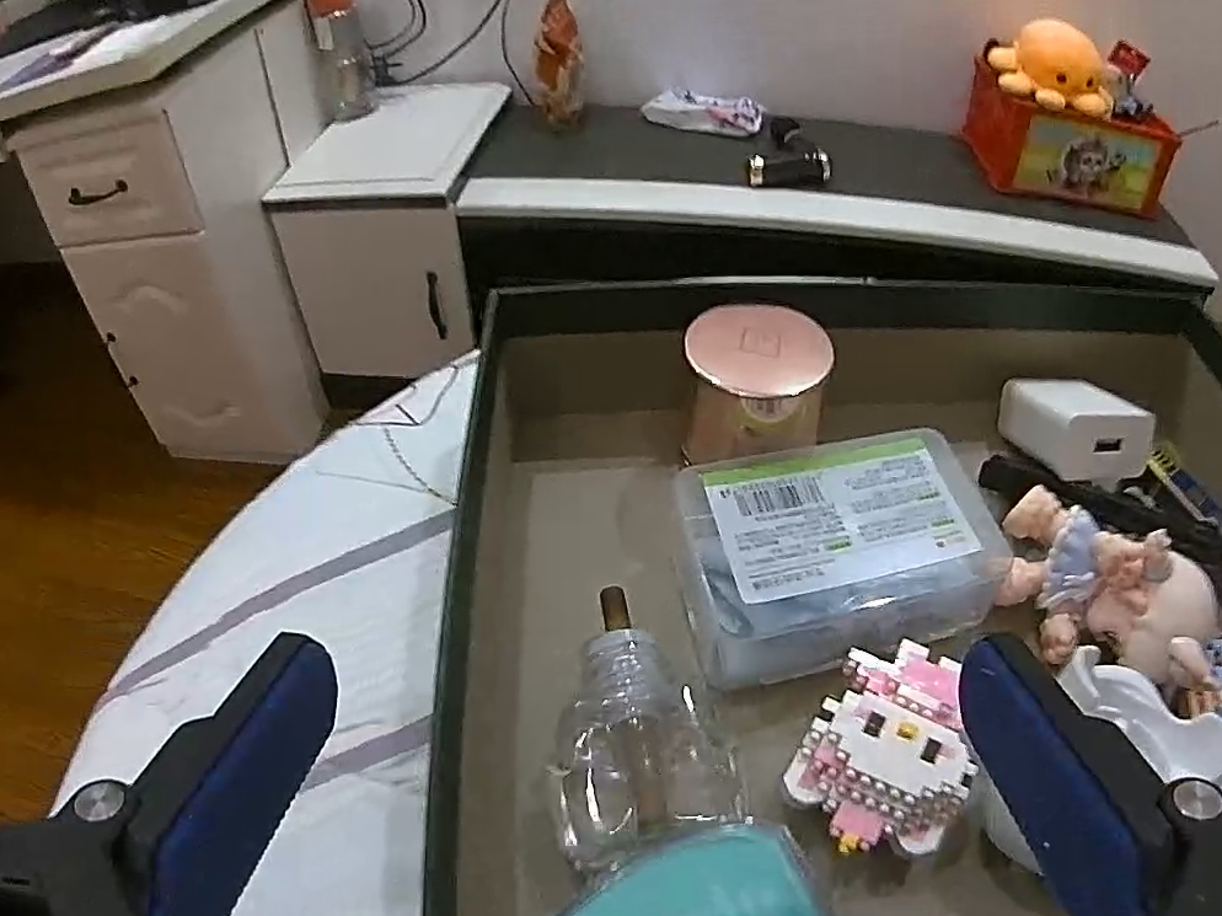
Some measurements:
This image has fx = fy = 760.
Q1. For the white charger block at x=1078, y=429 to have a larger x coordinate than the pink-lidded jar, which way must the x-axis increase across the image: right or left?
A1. right

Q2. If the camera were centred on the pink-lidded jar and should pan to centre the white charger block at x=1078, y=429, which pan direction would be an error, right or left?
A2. left

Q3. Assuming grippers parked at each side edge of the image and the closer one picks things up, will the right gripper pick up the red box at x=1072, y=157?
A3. yes

